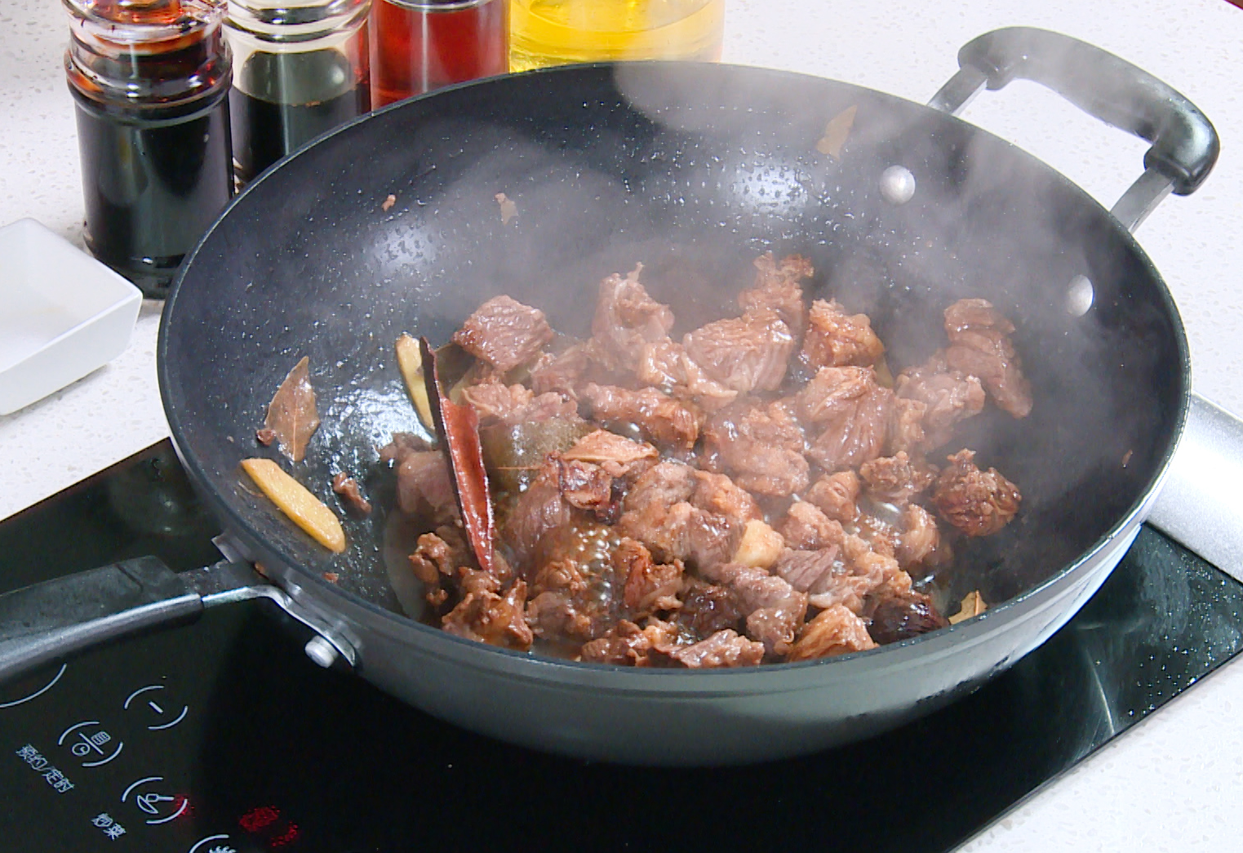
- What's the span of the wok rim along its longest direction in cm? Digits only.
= 26.5
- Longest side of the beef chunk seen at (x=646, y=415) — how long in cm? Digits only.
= 4.2
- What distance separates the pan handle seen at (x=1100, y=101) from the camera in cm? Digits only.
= 63.9
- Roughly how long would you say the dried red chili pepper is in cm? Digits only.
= 7.9
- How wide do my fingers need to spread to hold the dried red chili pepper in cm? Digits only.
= 1.1
